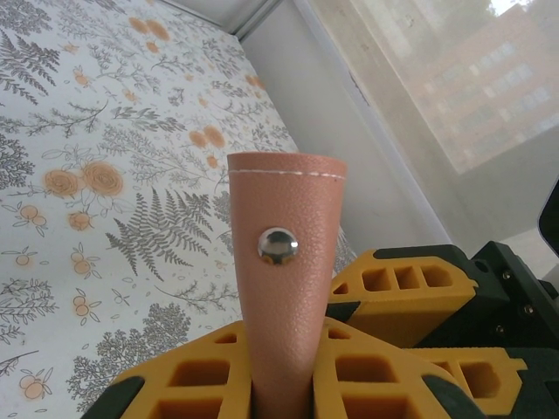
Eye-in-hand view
[request] Tell me how far into the scene the spot at (30, 298) sits, measured from the camera. Use a full sentence.
[reply] The z-distance from the camera to the spot at (30, 298) is 25.3 centimeters.
[request] How much more remote from the camera is the spot at (118, 160) than the spot at (542, 340)? Use a full sentence.
[reply] From the viewpoint, the spot at (118, 160) is farther than the spot at (542, 340) by approximately 25.4 centimeters.
[request] Of the two, the spot at (359, 249) and the spot at (239, 138), which one is farther back? Use a full sentence.
[reply] Comparing how far the spot at (359, 249) and the spot at (239, 138) are from the camera, the farther is the spot at (359, 249).
[request] Under 33 centimeters from the camera, the spot at (479, 182)?
[reply] Nope.
[request] does the camera sit more than 28 centimeters from the spot at (217, 217)
[reply] Yep.
[request] What distance is there between the spot at (118, 160) and the spot at (239, 138)? Use a full sentence.
[reply] The spot at (239, 138) lies at a distance from the spot at (118, 160) of about 24.9 centimeters.
